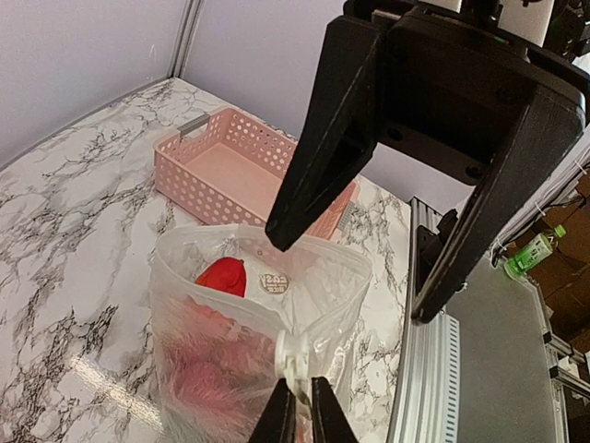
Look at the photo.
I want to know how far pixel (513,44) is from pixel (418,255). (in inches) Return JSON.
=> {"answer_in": 22.9}
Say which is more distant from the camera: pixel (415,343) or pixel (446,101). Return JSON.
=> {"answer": "pixel (415,343)"}
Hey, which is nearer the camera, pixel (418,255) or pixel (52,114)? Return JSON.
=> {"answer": "pixel (52,114)"}
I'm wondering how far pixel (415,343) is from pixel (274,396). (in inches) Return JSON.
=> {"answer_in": 17.9}
